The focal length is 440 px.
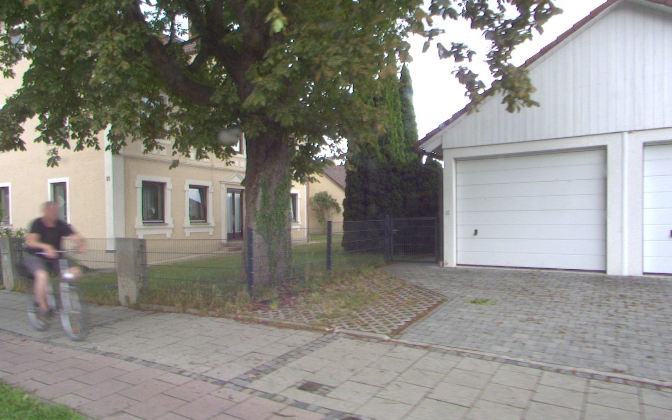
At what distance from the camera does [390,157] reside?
1502 cm

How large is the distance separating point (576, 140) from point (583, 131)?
190 mm

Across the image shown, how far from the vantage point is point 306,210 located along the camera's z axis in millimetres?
22963

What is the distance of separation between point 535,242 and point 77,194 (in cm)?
1370

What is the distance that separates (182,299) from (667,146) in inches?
337

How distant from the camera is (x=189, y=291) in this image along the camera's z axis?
691 cm

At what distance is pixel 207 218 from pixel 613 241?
13482 millimetres

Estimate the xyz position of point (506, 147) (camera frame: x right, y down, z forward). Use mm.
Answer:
(3448, -1206, 8952)

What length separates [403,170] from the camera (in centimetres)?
1387

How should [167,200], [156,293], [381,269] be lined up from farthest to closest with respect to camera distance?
[167,200] → [381,269] → [156,293]

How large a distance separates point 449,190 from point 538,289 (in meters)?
3.08

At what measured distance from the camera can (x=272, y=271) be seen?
7.57 metres

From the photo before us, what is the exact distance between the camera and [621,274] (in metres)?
7.88

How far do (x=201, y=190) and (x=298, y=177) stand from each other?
32.3ft

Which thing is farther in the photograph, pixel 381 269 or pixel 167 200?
pixel 167 200

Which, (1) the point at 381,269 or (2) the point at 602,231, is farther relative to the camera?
(1) the point at 381,269

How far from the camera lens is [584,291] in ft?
22.6

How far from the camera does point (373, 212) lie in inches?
552

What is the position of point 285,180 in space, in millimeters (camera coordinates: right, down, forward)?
(-899, -505, 7876)

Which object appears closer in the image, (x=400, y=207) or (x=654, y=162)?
(x=654, y=162)

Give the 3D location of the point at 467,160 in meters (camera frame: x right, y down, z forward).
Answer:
(2.83, -1.02, 9.54)

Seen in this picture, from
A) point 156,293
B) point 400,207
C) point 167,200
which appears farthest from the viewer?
point 167,200

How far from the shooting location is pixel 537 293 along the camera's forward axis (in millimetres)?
6798
